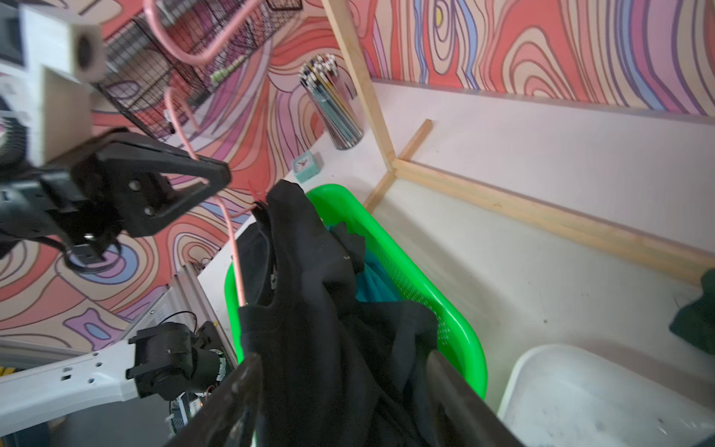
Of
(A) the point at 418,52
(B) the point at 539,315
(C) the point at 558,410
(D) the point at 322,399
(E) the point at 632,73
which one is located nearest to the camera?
(D) the point at 322,399

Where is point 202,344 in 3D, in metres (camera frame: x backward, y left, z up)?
(-0.486, 0.278, -0.219)

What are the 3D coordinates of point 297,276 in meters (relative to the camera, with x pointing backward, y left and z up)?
(-0.299, 0.058, -0.060)

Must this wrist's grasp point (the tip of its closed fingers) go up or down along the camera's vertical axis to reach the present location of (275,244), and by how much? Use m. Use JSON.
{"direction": "up", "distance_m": 0.025}

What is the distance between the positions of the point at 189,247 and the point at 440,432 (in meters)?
0.717

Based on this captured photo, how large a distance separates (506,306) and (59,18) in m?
0.479

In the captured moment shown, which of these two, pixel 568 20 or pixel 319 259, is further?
pixel 568 20

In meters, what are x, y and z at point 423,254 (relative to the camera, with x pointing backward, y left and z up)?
(-0.422, -0.131, -0.049)

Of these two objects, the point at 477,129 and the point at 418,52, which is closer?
the point at 477,129

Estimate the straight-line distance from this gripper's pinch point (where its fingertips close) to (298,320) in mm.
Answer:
168

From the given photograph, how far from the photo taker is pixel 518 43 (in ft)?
1.542

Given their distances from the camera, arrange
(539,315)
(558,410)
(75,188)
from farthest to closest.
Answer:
(539,315) → (558,410) → (75,188)

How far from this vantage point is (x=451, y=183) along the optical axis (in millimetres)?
428

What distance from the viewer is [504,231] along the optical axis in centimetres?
38.9

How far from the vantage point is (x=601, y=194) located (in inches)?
14.24

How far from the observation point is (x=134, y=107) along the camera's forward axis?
1.535ft

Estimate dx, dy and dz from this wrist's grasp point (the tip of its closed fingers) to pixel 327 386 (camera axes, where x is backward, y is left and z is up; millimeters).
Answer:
(-108, 19, -73)

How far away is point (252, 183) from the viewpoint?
698 millimetres

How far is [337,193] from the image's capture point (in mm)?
440

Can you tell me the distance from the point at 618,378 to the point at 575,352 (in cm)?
3.5

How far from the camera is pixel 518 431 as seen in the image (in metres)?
0.274

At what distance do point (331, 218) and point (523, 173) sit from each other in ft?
1.126

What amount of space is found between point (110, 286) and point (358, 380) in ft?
2.114

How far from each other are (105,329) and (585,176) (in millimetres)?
1004

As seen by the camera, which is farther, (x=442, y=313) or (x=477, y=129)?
(x=477, y=129)

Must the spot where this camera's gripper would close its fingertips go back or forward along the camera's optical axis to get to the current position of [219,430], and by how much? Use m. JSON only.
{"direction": "back", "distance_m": 0.029}

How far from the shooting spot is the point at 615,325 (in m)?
0.288
